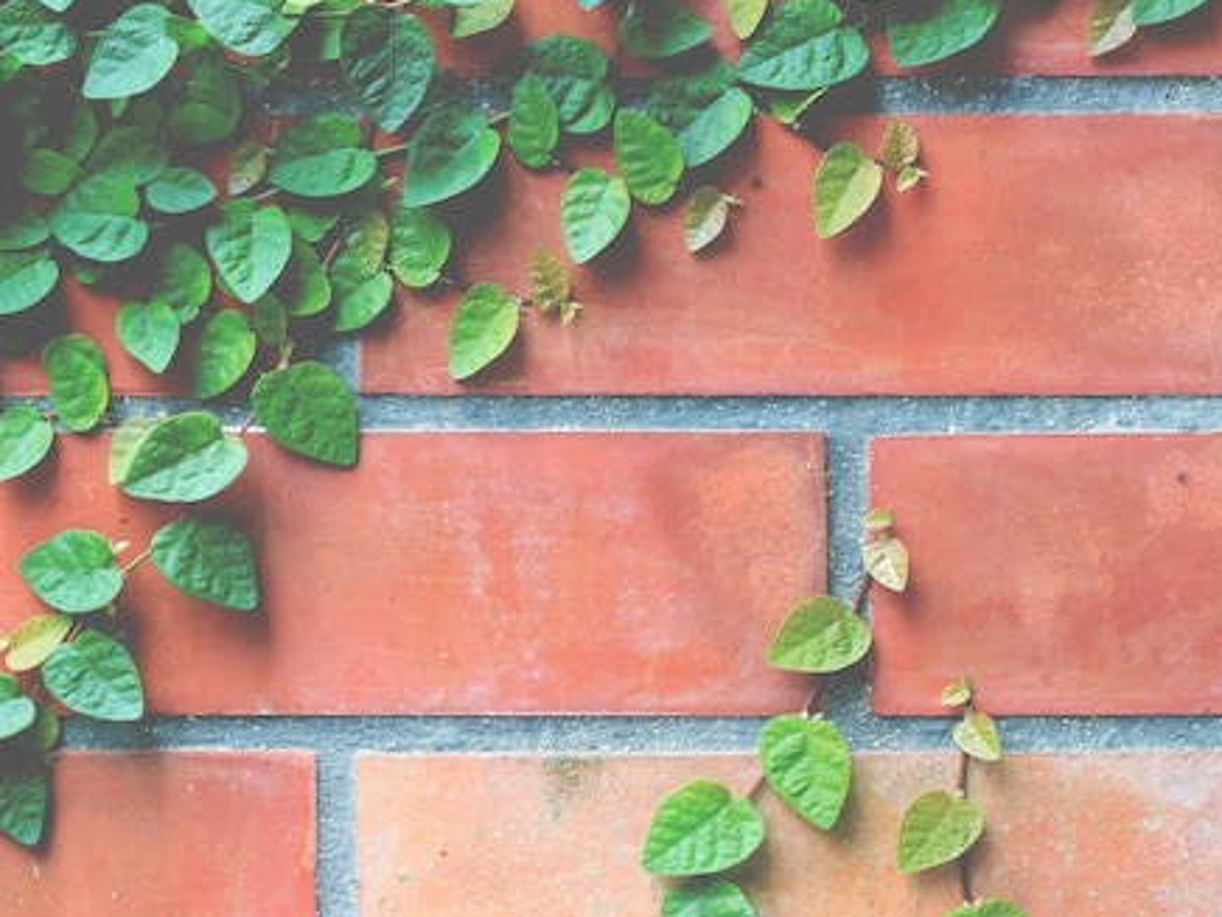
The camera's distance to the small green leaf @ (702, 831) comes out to 56.4 centimetres.
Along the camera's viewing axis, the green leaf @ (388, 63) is 54.9 centimetres out.
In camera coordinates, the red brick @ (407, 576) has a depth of 57.0 centimetres.
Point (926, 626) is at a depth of 56.7 centimetres.
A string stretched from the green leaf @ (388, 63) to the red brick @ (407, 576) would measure 11.6 centimetres.
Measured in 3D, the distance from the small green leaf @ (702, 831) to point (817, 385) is 10.4 centimetres.
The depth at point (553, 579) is 56.9 centimetres.
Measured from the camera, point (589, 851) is 57.3 centimetres away.
